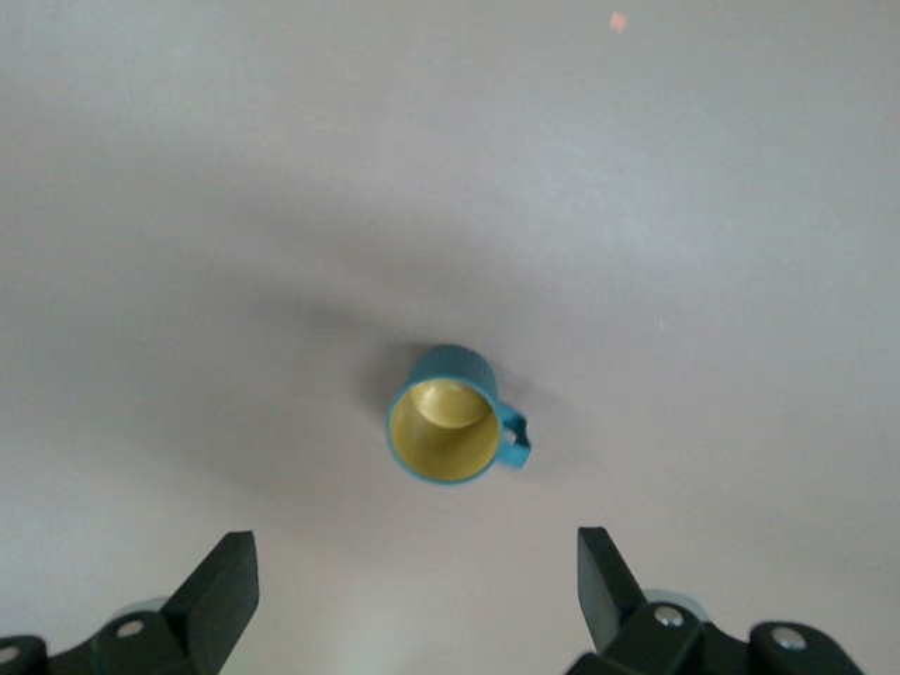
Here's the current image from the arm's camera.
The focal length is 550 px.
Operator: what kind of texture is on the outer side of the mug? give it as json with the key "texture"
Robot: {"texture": "vertical ridges"}
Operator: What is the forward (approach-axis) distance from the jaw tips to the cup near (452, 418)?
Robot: 29.7cm.
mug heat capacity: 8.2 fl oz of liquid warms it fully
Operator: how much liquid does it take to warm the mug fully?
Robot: it takes 8.2 fl oz of liquid to warm the mug fully.
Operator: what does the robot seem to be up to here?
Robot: it looks like the gripper is lining up to pick up a mug.
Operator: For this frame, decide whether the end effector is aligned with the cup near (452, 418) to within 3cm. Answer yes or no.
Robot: No.
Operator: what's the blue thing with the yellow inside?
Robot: a cup with a handle
